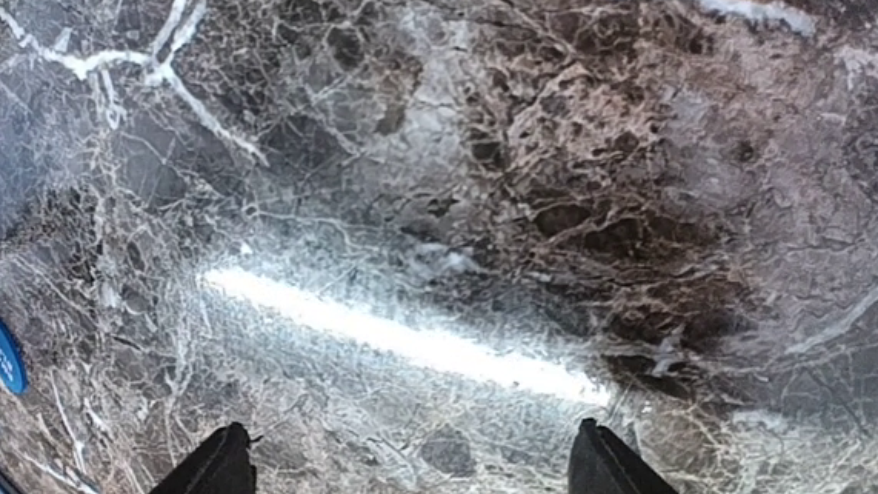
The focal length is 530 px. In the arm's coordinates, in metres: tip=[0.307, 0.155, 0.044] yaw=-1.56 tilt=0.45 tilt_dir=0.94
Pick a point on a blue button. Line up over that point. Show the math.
Blue button: at (2, 347)
Where the gripper would land: (461, 377)
Error right in the image ~ -0.265 m
Error up in the image ~ -0.059 m, after correcting for the viewing angle (in raw pixels, the point is above the landing spot)
Image right, in the arm's axes = (cos(yaw), sin(yaw)) = (cos(-1.56), sin(-1.56)) = (0.011, -1.000)
Image up, in the arm's axes = (-sin(yaw), cos(yaw)) = (1.000, 0.011)
Move = error right * image right + error up * image up = -0.265 * (0.011, -1.000) + (-0.059) * (1.000, 0.011) = (-0.062, 0.264) m
Target = tip + move = (0.307, 0.155) + (-0.062, 0.264) = (0.245, 0.419) m
Length of the move = sqrt((-0.062)**2 + 0.264**2) = 0.271 m
Lined up before the move (within 0.02 m)? 0.271 >= 0.02, so no
